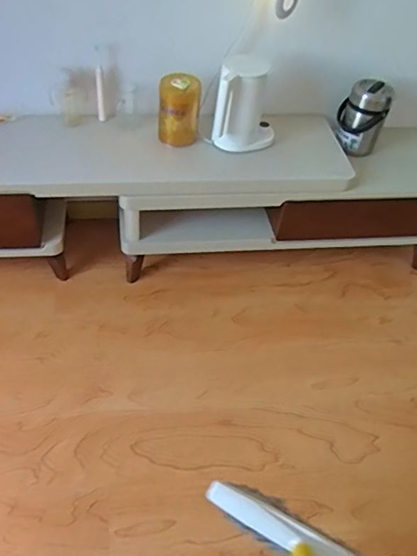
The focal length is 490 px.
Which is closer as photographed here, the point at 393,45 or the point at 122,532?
the point at 122,532

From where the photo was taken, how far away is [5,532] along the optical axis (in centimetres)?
117.0

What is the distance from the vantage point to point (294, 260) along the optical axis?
1939 millimetres

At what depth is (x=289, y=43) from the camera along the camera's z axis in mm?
1487

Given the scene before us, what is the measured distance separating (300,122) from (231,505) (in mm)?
1309

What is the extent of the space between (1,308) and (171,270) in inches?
24.49

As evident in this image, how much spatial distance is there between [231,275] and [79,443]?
815 mm

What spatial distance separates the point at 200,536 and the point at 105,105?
1.35 m

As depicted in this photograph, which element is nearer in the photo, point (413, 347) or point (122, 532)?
point (122, 532)

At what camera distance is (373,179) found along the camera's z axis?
5.702 ft

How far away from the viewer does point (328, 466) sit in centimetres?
137.5

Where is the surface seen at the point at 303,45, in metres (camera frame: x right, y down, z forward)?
(0.272, -0.672, 1.487)

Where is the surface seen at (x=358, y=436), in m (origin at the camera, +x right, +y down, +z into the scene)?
(0.444, 0.476, 1.453)

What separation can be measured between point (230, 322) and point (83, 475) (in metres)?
0.71

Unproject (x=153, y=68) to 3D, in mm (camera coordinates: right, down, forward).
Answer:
(-180, -666, 1598)

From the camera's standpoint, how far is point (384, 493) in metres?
1.34

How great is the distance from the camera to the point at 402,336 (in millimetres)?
1744

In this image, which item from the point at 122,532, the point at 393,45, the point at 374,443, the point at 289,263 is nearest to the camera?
the point at 122,532

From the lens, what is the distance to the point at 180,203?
5.093ft

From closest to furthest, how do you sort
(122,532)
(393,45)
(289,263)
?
(122,532)
(393,45)
(289,263)

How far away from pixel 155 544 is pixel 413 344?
42.69 inches

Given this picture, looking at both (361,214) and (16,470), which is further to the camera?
(361,214)

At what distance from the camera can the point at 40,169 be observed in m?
1.62
